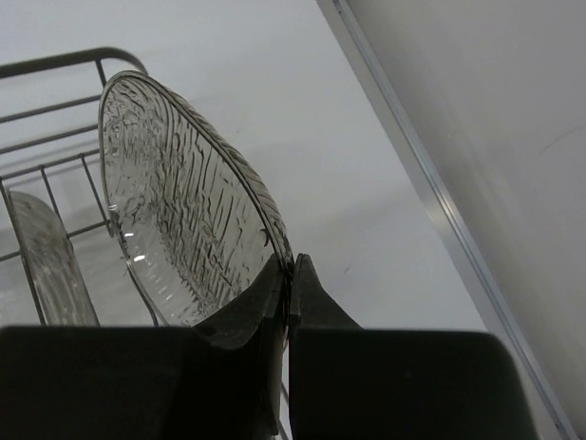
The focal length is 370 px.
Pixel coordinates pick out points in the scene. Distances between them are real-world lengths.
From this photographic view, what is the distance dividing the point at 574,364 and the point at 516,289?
9.2cm

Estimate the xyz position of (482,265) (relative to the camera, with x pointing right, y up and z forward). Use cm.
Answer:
(21.5, -5.2, 41.5)

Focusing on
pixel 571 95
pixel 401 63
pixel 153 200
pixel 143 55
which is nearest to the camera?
pixel 153 200

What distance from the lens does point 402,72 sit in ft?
1.481

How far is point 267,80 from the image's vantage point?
0.388m

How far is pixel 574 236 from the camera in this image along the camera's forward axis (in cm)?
33.7

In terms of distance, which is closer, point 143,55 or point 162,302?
point 162,302

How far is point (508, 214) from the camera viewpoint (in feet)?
1.287

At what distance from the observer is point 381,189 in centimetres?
38.8

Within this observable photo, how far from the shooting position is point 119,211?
0.727 ft

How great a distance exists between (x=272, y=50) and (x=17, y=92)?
9.42 inches

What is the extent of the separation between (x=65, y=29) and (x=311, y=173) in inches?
10.55

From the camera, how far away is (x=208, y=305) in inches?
7.55

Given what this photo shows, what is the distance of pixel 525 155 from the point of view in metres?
0.351

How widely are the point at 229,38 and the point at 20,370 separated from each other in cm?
41.4

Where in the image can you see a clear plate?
(179,222)

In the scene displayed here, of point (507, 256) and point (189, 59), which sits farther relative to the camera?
point (507, 256)

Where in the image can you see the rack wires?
(50, 64)

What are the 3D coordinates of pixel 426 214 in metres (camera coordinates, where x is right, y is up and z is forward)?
(0.144, 0.006, 0.394)
